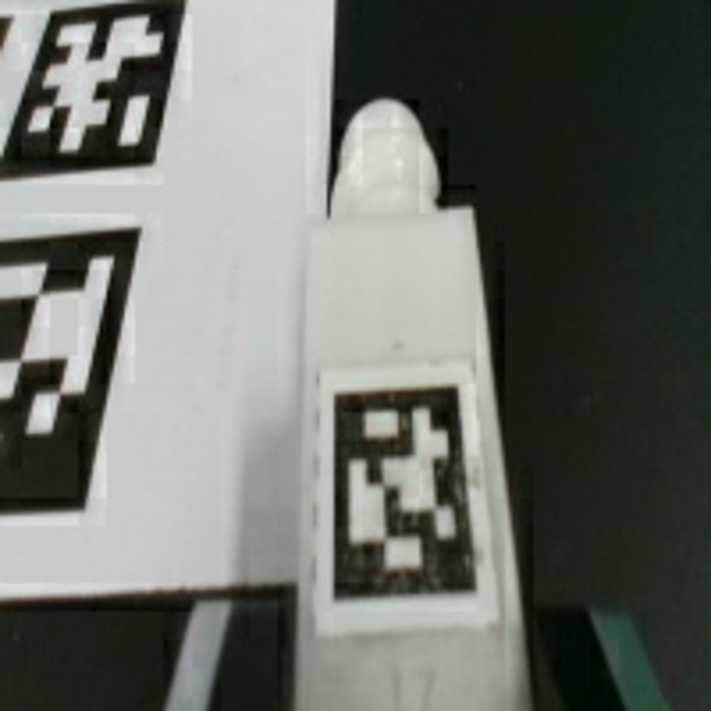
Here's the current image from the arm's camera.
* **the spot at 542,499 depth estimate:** 113 millimeters.
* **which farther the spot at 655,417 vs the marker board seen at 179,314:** The marker board seen at 179,314.
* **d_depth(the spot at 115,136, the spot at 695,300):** 40 millimeters.
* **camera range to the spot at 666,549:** 107 millimeters.
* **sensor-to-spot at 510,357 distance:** 126 millimeters.
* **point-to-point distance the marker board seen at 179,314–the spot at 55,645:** 49 millimeters.
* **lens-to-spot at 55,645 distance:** 113 millimeters.
